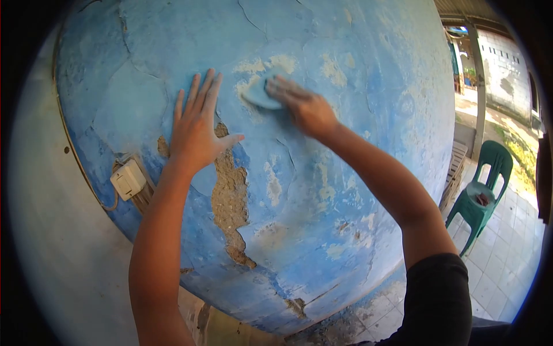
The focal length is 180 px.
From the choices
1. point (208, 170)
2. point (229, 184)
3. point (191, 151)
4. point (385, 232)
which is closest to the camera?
point (191, 151)

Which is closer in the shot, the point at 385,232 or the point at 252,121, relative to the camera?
the point at 252,121

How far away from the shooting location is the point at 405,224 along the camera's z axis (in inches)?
9.66

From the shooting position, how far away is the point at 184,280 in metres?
0.435

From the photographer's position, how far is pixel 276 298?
25.18 inches

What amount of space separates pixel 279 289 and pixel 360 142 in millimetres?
615

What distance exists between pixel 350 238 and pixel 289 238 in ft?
0.916

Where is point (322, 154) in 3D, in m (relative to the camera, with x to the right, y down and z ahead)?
(0.106, -0.059, 0.428)

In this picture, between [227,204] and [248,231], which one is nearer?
[227,204]

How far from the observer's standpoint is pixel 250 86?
0.307 meters

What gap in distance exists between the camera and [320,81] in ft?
1.137

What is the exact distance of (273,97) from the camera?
0.318m

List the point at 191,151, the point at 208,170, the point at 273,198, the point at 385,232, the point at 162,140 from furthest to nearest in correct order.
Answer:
the point at 385,232, the point at 273,198, the point at 208,170, the point at 162,140, the point at 191,151

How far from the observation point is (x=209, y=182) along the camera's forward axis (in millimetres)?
355

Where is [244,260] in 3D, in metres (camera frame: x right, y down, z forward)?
(-0.104, 0.242, 0.477)

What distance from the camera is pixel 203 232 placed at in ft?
1.296

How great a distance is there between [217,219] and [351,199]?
400mm

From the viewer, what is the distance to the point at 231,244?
0.437m

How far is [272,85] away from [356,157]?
8.21 inches

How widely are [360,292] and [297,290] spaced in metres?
0.754

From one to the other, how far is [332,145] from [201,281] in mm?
551

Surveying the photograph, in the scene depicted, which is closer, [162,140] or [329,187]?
[162,140]

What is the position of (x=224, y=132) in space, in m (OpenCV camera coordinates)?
(-0.109, -0.090, 0.328)
